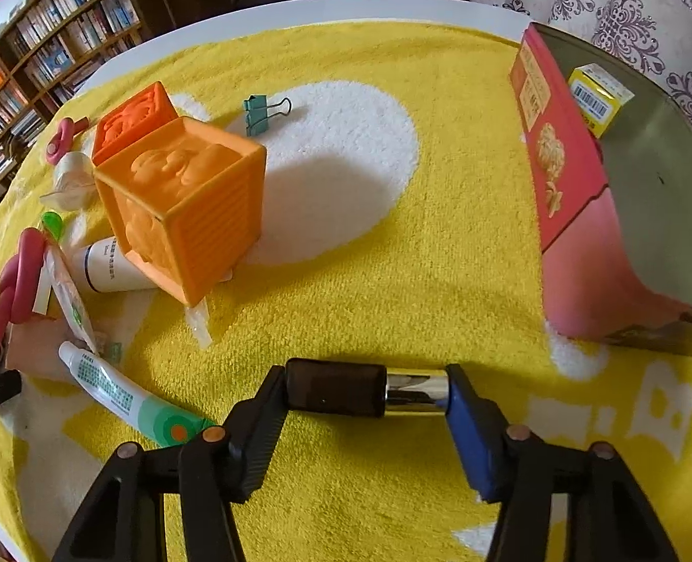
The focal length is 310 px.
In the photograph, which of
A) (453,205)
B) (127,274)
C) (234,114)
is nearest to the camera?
(127,274)

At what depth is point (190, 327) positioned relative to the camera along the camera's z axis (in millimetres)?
133

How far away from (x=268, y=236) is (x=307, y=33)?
0.838 feet

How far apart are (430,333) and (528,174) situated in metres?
0.12

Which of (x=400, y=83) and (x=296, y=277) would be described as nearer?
(x=296, y=277)

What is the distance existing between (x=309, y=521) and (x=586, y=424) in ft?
0.42

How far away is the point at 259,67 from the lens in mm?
222

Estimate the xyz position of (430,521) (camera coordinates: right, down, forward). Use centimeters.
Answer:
(3.2, 9.5, 9.4)

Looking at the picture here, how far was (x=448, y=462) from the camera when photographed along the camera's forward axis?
10.4 centimetres

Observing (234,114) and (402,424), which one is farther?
(234,114)

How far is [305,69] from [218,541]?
0.921 feet

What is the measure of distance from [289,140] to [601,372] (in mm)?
215

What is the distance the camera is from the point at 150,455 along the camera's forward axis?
0.06 m

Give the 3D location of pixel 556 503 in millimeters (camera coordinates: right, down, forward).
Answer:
(92, 98, 88)

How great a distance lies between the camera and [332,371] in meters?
0.10

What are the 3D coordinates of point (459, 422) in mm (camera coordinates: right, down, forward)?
(35, 44, 87)

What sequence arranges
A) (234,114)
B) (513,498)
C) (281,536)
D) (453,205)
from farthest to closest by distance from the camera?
(234,114), (453,205), (281,536), (513,498)

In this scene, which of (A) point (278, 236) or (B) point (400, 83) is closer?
(A) point (278, 236)

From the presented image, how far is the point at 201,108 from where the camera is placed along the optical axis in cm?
20.3

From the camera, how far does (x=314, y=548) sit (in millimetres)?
93

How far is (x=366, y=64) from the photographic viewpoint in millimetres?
211

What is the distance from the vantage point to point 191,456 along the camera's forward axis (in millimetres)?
62

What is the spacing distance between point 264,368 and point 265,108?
15.8 cm
